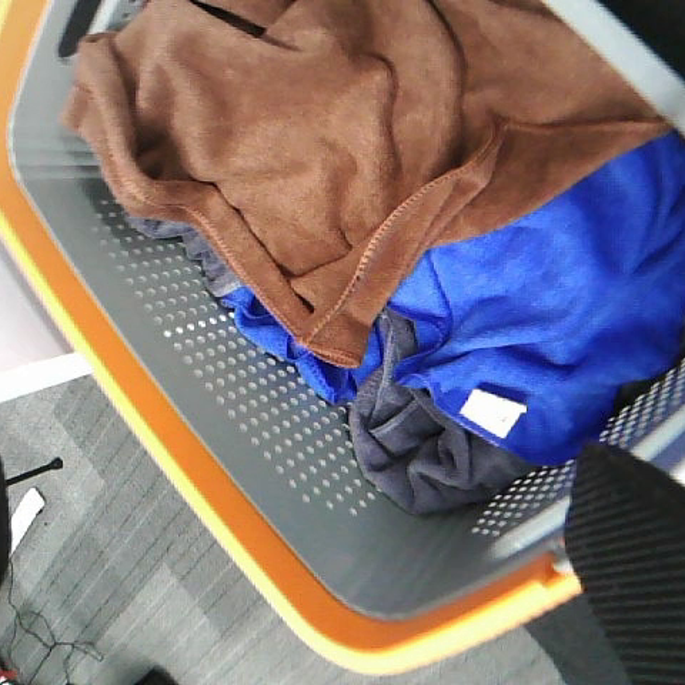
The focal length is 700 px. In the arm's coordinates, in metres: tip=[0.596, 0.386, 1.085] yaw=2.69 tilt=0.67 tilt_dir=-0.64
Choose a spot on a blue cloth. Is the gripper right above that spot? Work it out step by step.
Blue cloth: at (548, 300)
Spot straight below the gripper: (640, 270)
Error right in the picture ~ -0.037 m
Error up in the picture ~ -0.019 m
Picture right, in the arm's axes = (cos(yaw), sin(yaw)) = (cos(2.69), sin(2.69)) = (-0.900, 0.436)
Picture up, in the arm's axes = (-sin(yaw), cos(yaw)) = (-0.436, -0.900)
Move = error right * picture right + error up * picture up = -0.037 * (-0.900, 0.436) + (-0.019) * (-0.436, -0.900) = (0.042, 0.001) m
Goal = tip + move = (0.596, 0.386) + (0.042, 0.001) = (0.638, 0.387) m
Distance to move = sqrt(0.042**2 + 0.001**2) = 0.042 m
Lined up (within 0.02 m)? 0.042 >= 0.02, so no
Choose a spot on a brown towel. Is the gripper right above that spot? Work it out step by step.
Brown towel: at (306, 129)
Spot straight below the gripper: (640, 270)
Error right in the picture ~ -0.180 m
Error up in the picture ~ 0.063 m
Picture right, in the arm's axes = (cos(yaw), sin(yaw)) = (cos(2.69), sin(2.69)) = (-0.900, 0.436)
Picture up, in the arm's axes = (-sin(yaw), cos(yaw)) = (-0.436, -0.900)
Move = error right * picture right + error up * picture up = -0.180 * (-0.900, 0.436) + 0.063 * (-0.436, -0.900) = (0.135, -0.135) m
Goal = tip + move = (0.596, 0.386) + (0.135, -0.135) = (0.731, 0.251) m
Distance to move = sqrt(0.135**2 + (-0.135)**2) = 0.191 m
Lined up (within 0.02 m)? 0.191 >= 0.02, so no
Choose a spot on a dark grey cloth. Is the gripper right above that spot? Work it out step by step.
Dark grey cloth: at (420, 444)
Spot straight below the gripper: (640, 270)
Error right in the picture ~ -0.102 m
Error up in the picture ~ -0.117 m
Picture right, in the arm's axes = (cos(yaw), sin(yaw)) = (cos(2.69), sin(2.69)) = (-0.900, 0.436)
Picture up, in the arm's axes = (-sin(yaw), cos(yaw)) = (-0.436, -0.900)
Move = error right * picture right + error up * picture up = -0.102 * (-0.900, 0.436) + (-0.117) * (-0.436, -0.900) = (0.143, 0.061) m
Goal = tip + move = (0.596, 0.386) + (0.143, 0.061) = (0.739, 0.447) m
Distance to move = sqrt(0.143**2 + 0.061**2) = 0.155 m
Lined up (within 0.02 m)? 0.155 >= 0.02, so no
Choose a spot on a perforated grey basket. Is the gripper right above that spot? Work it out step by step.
Perforated grey basket: at (221, 387)
Spot straight below the gripper: (640, 270)
Error right in the picture ~ -0.201 m
Error up in the picture ~ -0.087 m
Picture right, in the arm's axes = (cos(yaw), sin(yaw)) = (cos(2.69), sin(2.69)) = (-0.900, 0.436)
Picture up, in the arm's axes = (-sin(yaw), cos(yaw)) = (-0.436, -0.900)
Move = error right * picture right + error up * picture up = -0.201 * (-0.900, 0.436) + (-0.087) * (-0.436, -0.900) = (0.219, -0.009) m
Goal = tip + move = (0.596, 0.386) + (0.219, -0.009) = (0.815, 0.377) m
Distance to move = sqrt(0.219**2 + (-0.009)**2) = 0.219 m
Lined up (within 0.02 m)? 0.219 >= 0.02, so no
